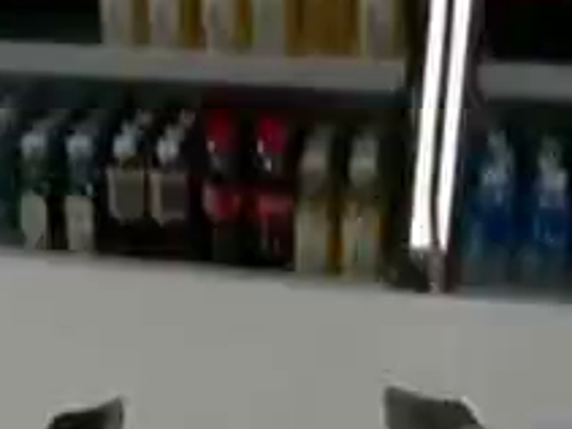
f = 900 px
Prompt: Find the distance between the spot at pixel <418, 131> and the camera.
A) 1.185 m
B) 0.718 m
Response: A

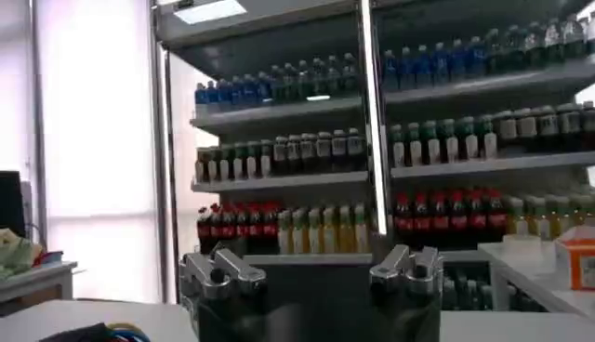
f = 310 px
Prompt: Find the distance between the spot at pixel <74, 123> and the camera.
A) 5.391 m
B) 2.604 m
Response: B

